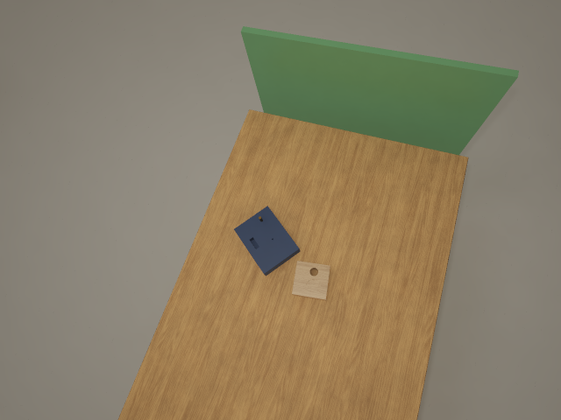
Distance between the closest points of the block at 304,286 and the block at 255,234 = 2 cm
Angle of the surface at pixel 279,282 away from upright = 90 deg
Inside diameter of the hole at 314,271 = 2 cm
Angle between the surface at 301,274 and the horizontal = 1 deg
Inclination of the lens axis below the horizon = 69 deg
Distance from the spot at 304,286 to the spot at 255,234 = 20 cm
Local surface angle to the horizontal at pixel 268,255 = 0 deg
